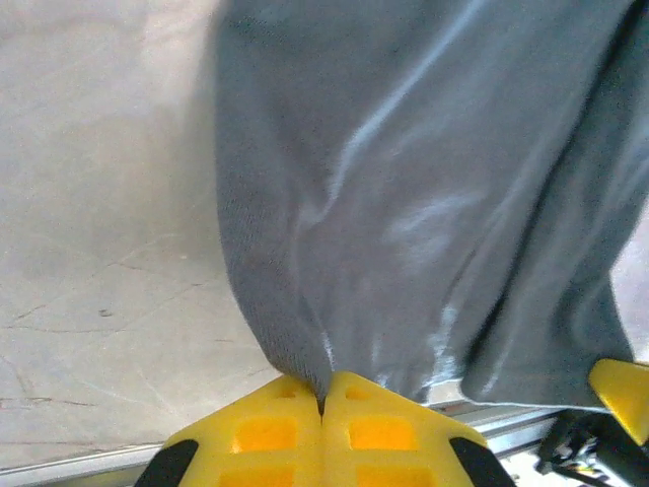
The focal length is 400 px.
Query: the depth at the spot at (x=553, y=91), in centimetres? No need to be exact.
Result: 16 centimetres or so.
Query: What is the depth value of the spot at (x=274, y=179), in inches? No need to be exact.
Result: Roughly 4 inches from the viewpoint.
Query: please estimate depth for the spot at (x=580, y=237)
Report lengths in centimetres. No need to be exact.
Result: Depth: 19 centimetres.
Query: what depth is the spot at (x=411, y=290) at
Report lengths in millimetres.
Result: It's roughly 163 millimetres from the lens.
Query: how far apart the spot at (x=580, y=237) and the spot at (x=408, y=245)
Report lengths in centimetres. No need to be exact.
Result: Around 10 centimetres, point to point.
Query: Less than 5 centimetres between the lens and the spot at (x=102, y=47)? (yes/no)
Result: no
